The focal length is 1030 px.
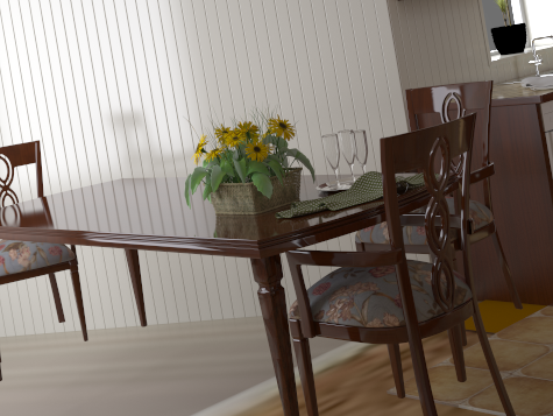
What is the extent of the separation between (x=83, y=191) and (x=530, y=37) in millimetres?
2737

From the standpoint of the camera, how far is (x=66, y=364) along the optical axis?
4386 mm

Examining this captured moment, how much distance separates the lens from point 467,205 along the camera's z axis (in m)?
2.51

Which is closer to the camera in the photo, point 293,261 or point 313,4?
point 293,261

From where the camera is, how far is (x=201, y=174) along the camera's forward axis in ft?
8.78

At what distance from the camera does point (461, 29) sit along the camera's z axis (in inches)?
181

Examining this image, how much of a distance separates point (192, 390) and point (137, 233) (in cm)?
130

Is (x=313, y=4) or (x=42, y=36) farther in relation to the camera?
(x=42, y=36)

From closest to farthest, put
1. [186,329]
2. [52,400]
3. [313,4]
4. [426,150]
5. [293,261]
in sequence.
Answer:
[426,150], [293,261], [52,400], [313,4], [186,329]

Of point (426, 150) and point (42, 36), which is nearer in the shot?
point (426, 150)

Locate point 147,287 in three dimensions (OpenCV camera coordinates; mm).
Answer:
(-592, 358, 4766)

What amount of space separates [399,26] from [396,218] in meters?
2.15

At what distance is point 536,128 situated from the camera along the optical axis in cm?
397

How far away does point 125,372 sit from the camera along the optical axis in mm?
4151

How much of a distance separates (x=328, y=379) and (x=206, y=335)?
0.91 meters

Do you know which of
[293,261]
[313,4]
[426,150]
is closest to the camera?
[426,150]

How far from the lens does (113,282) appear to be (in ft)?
15.8

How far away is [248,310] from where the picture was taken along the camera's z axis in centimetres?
467

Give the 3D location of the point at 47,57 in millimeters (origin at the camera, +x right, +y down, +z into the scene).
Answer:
(-1061, -688, 4668)

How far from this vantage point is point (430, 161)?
2.35 meters

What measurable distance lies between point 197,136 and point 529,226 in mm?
1450

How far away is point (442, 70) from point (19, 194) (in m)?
2.04

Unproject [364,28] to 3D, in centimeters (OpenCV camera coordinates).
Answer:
(37, -75, 430)
